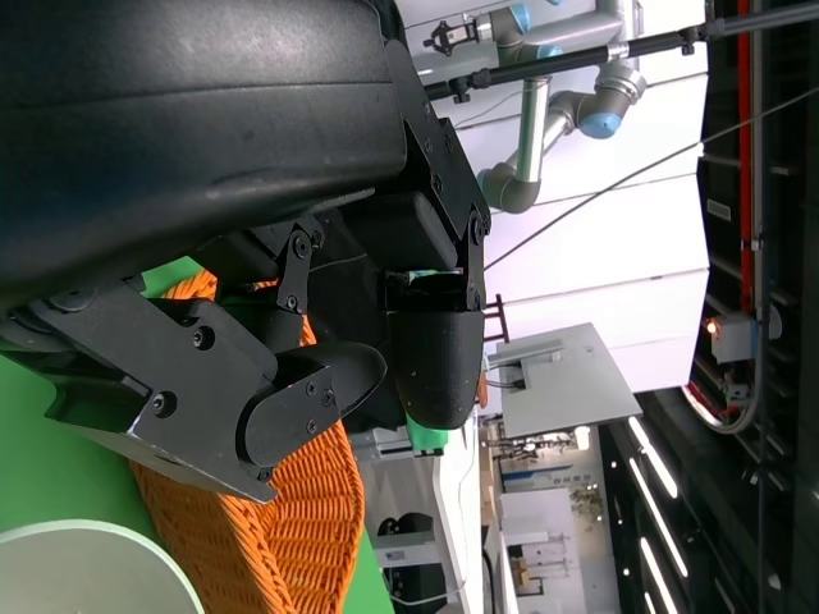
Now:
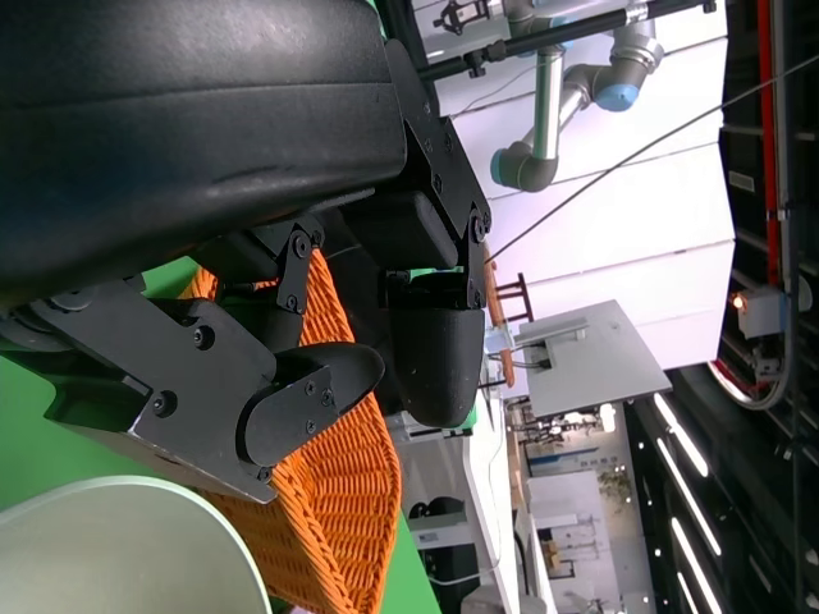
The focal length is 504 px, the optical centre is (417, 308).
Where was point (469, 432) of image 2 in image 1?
[439, 452]
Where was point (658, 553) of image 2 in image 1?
[626, 572]
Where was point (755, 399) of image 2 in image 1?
[725, 423]
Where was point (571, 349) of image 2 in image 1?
[545, 371]
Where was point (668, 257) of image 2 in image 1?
[645, 282]
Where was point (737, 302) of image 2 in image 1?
[711, 327]
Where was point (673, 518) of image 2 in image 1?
[642, 538]
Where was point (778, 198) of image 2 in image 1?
[753, 229]
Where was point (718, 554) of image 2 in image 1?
[685, 576]
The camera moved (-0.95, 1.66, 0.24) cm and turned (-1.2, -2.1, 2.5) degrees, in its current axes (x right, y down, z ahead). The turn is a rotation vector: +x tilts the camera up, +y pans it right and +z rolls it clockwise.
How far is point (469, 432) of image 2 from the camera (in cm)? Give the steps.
Same point in image 1: (439, 452)
Lens distortion: small
With the camera's turn undone = (439, 452) rotated by (1.2, 2.1, -2.5) degrees = (463, 440)
Disparity in y = 440 − 432 = 8 px, too small to triangulate
Estimated depth ≈ 104.1 cm
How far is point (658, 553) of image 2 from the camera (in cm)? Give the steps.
Same point in image 1: (626, 572)
Lens distortion: small
With the camera's turn undone = (626, 572) rotated by (1.2, 2.1, -2.5) degrees = (657, 553)
Disparity in x = 657 − 658 = -1 px, too small to triangulate
Estimated depth ≈ 533.4 cm
